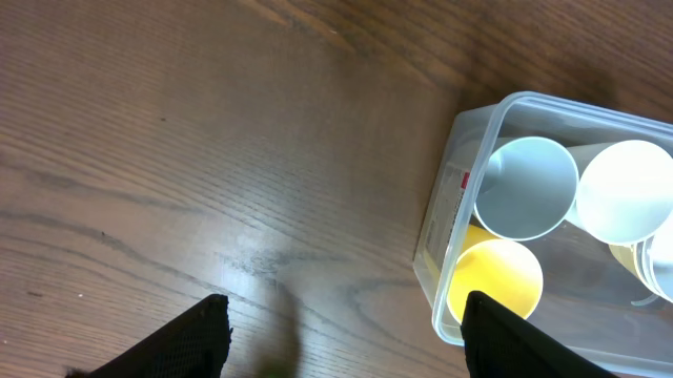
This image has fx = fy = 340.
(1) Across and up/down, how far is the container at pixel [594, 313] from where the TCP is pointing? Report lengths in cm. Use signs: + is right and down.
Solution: (28.1, 21.5)
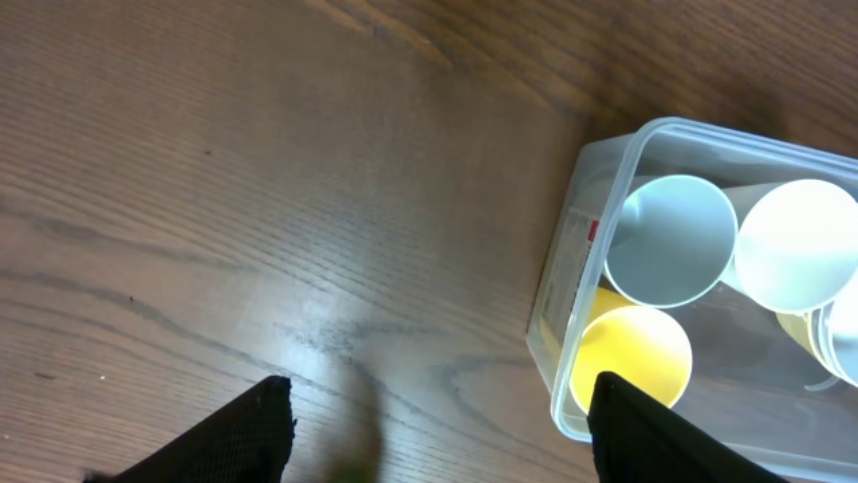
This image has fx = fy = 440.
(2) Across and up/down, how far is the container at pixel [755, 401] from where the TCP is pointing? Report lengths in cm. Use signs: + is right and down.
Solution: (27.8, 21.6)
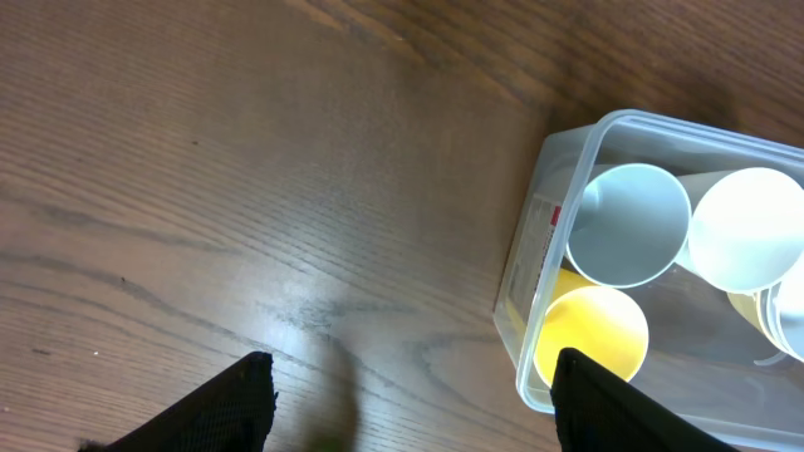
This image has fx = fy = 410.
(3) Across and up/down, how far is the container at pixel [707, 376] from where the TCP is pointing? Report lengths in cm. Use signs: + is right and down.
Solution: (27.8, 21.6)
